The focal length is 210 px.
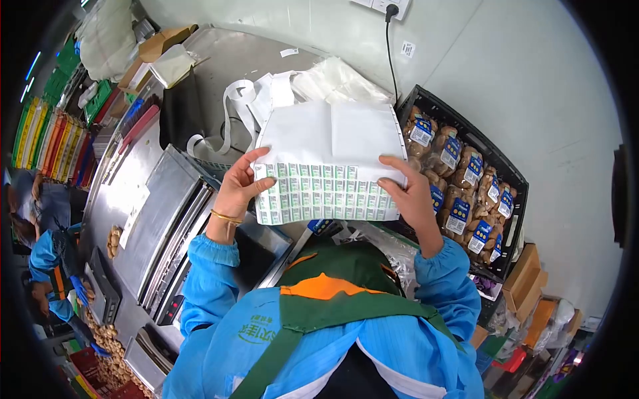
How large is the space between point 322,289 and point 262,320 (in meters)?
0.09

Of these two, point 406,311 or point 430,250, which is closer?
point 406,311

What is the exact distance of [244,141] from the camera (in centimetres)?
62.7

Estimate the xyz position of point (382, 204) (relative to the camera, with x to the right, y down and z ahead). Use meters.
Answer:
(0.119, 0.014, 0.359)

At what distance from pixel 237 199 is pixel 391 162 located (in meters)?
0.26

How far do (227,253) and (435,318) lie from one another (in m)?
0.35

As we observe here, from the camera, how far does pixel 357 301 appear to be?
0.725ft

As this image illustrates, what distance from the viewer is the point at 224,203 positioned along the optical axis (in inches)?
12.18

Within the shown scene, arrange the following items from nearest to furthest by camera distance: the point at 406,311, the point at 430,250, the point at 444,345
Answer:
the point at 444,345 < the point at 406,311 < the point at 430,250

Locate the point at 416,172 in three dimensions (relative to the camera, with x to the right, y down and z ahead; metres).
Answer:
(0.159, -0.038, 0.296)

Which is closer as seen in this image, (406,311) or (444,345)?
(444,345)

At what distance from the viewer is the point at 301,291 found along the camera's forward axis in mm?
244

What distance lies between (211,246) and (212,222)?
42 millimetres

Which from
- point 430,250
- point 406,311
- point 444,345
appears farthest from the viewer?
point 430,250

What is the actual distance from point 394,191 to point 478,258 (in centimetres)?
47.9

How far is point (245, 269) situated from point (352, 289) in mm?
332

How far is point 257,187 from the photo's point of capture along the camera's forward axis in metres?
0.33

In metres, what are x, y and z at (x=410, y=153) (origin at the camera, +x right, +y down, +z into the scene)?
(0.264, -0.123, 0.522)

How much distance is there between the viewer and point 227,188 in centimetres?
31.7

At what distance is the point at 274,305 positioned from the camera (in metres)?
0.22

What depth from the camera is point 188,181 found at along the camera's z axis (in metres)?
0.44

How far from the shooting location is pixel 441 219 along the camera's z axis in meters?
0.53
